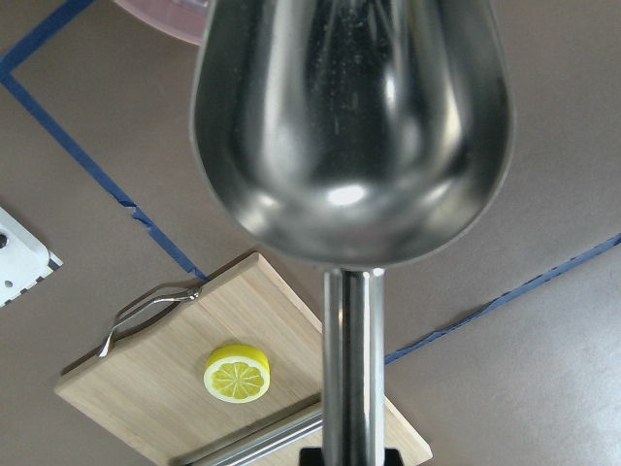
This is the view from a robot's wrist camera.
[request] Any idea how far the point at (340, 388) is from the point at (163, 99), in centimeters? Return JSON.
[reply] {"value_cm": 27.1}
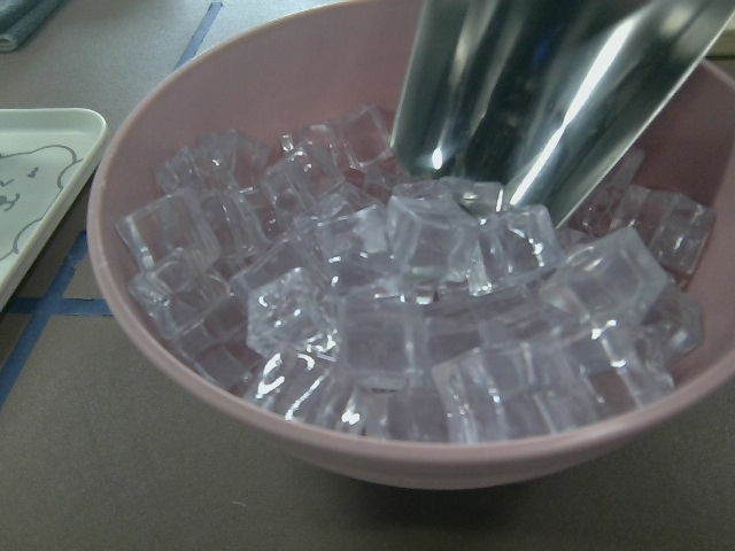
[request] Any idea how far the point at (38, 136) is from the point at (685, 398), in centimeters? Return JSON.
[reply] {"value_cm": 38.3}
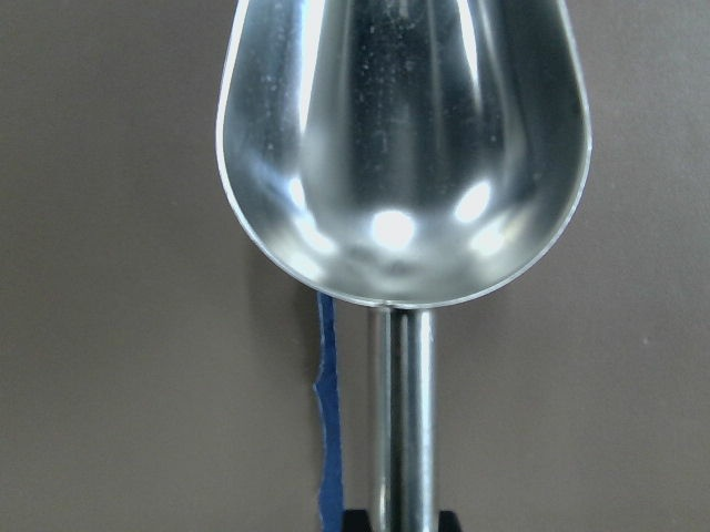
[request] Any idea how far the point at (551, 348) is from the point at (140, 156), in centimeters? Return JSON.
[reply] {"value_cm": 17.5}
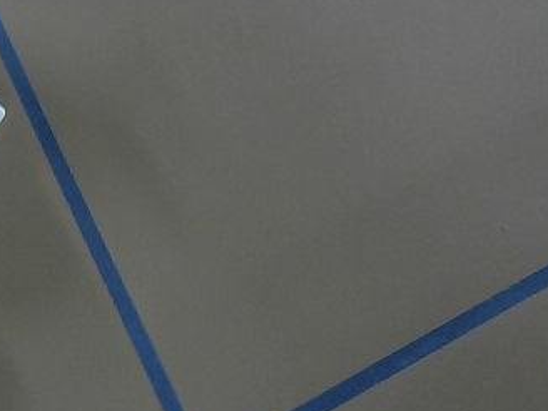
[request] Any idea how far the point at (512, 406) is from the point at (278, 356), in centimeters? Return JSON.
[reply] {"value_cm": 12.2}
